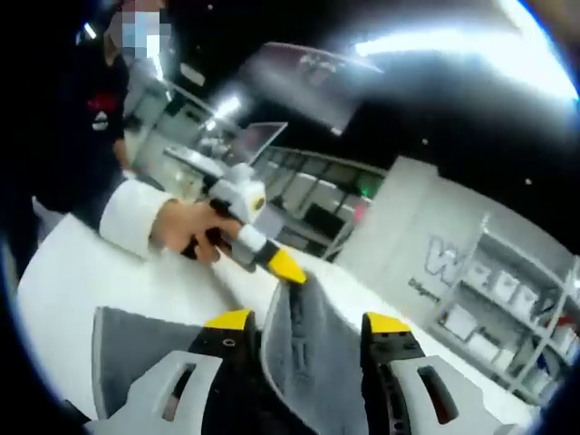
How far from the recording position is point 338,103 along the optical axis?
52.9cm

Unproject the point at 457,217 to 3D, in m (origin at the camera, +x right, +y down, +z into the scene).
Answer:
(2.143, -0.112, 2.025)

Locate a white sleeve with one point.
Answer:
[127,217]

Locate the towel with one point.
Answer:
(308, 353)

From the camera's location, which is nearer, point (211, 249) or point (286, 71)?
point (211, 249)

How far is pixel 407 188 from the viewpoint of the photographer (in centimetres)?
247.9

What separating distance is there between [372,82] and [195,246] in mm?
708

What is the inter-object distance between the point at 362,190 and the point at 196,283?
372.1cm

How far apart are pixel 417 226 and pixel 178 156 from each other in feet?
9.087

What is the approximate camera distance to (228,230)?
0.228 metres

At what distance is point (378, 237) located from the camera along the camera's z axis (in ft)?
8.329

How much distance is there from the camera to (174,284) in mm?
195

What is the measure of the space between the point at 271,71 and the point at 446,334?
2.464m

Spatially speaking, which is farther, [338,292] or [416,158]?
[416,158]

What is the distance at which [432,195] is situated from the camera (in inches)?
92.25

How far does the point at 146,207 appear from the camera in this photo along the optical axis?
170 mm

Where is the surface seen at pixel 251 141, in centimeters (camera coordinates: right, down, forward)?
(-18.5, -30.3, 63.5)

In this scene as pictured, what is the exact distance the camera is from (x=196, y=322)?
0.167 m

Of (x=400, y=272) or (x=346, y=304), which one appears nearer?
(x=346, y=304)
